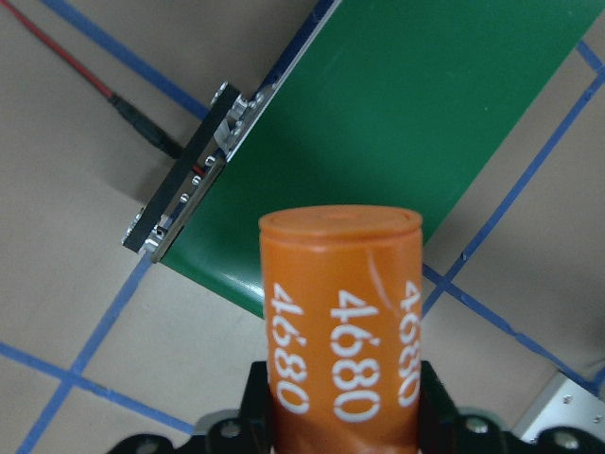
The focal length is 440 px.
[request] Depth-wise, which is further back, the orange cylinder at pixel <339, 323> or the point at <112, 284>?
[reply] the point at <112, 284>
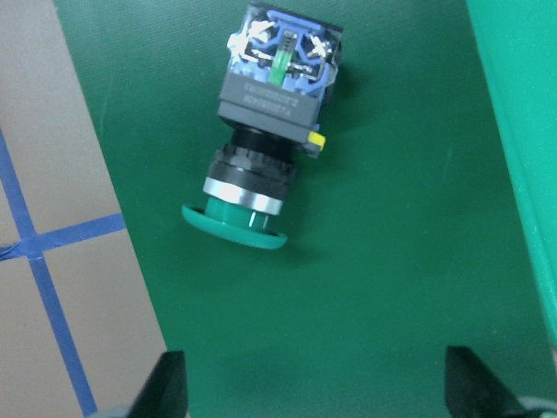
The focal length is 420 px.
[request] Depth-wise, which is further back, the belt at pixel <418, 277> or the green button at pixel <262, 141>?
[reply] the belt
